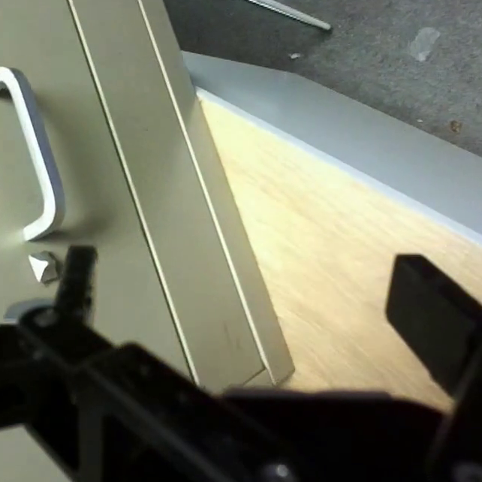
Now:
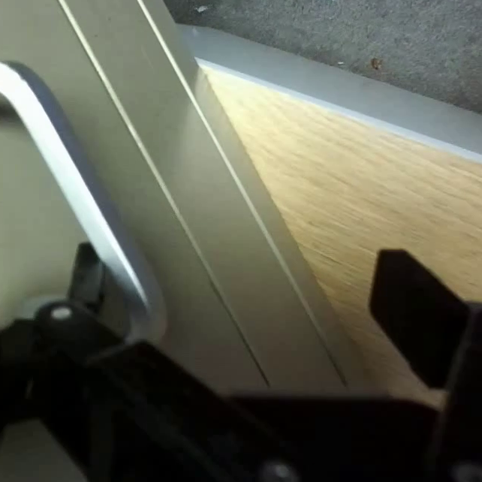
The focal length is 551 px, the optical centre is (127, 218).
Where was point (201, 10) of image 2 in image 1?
[294, 56]
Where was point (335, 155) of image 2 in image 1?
[281, 177]
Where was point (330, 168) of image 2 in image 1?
[277, 186]
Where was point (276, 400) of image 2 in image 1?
on the gripper
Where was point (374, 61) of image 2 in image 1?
[453, 123]
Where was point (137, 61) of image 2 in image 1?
[137, 90]
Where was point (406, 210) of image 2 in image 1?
[324, 224]
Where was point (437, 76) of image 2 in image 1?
out of view
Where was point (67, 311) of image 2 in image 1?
on the gripper
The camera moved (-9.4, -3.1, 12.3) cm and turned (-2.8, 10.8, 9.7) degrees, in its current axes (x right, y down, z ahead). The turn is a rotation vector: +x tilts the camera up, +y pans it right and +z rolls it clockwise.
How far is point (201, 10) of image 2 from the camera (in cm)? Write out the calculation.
Match in image 1: (294, 56)
Lens distortion: small
With the camera's turn undone = (294, 56) rotated by (2.8, -10.8, -9.7) degrees = (157, 15)
Shift in x = 157 - 201 = -44 px
Pixels from centre = 157 - 127 = 30 px
Depth = (focal length × move right - pixels from centre × move ahead) / shift = (551 × (-9.4) - 30 × 12.3) / (-44) = (-5179.4 - 369) / (-44) = -5548.4 / (-44) = 126.1 cm
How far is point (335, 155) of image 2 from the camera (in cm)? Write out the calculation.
Match in image 1: (281, 177)
Lens distortion: small
With the camera's turn undone = (281, 177) rotated by (2.8, -10.8, -9.7) degrees = (163, 136)
Shift in x = 163 - 335 = -172 px
Pixels from centre = 163 - 127 = 36 px
Depth = (focal length × move right - pixels from centre × move ahead) / shift = (551 × (-9.4) - 36 × 12.3) / (-172) = (-5179.4 - 442.8) / (-172) = -5622.2 / (-172) = 32.7 cm
